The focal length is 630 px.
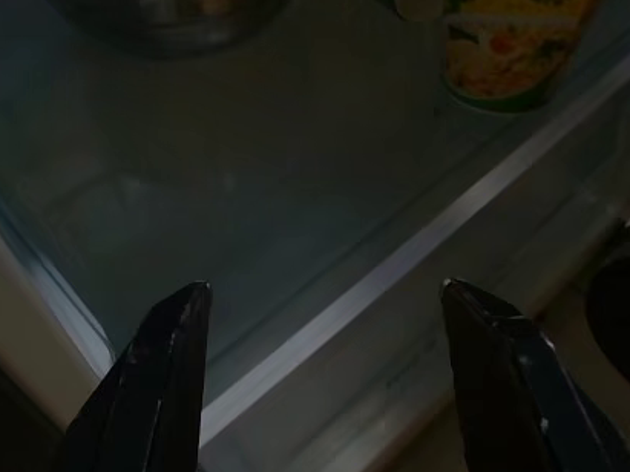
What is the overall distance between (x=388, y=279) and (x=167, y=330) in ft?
0.665

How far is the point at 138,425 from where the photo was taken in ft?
0.238

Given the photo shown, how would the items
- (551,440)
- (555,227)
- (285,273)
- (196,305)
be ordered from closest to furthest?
(551,440) → (196,305) → (285,273) → (555,227)

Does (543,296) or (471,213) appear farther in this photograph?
(543,296)

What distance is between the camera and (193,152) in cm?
34.1

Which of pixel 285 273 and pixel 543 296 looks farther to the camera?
pixel 543 296

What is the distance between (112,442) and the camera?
0.232 ft

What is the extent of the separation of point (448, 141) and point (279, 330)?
0.142 m

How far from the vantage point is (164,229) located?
12.38 inches

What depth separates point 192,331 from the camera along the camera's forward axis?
0.097 metres

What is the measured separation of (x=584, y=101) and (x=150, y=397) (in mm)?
332

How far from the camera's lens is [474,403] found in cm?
9.4

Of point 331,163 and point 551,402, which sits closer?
point 551,402

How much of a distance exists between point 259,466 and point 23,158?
22.3cm

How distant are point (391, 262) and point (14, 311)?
0.610ft

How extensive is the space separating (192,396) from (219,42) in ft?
0.919

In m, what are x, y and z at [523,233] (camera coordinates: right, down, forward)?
(0.150, -0.002, 0.455)

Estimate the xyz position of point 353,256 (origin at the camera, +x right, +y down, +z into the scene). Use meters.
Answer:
(0.018, 0.010, 0.304)

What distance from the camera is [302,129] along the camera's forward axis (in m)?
0.350

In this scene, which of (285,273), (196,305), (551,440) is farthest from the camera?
(285,273)

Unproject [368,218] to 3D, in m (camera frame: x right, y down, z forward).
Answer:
(0.027, -0.009, 0.317)

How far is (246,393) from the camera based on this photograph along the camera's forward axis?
25.0cm

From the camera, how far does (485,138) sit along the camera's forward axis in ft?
1.104
